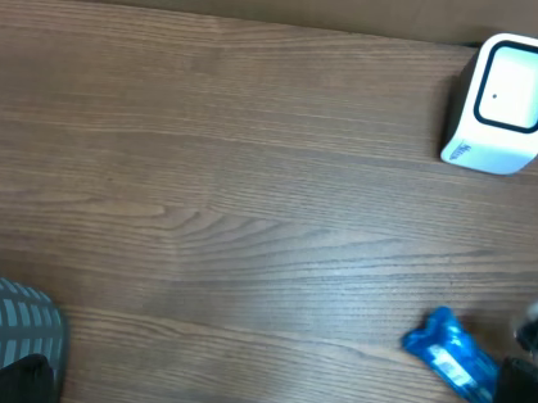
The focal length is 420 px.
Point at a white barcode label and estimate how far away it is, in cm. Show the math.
Location: (443, 361)
Opposite edges: (429, 347), (466, 384)
Span in pixels = √((466 - 429)² + (384 - 347)²) = 52 px
True span ≈ 5.1 cm
Distance from the camera = focal length · true span / span in pixels = 420 · 5.1 / 52 = 41.2 cm
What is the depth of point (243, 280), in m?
0.458
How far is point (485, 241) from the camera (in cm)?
46.7
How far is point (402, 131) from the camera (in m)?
0.492
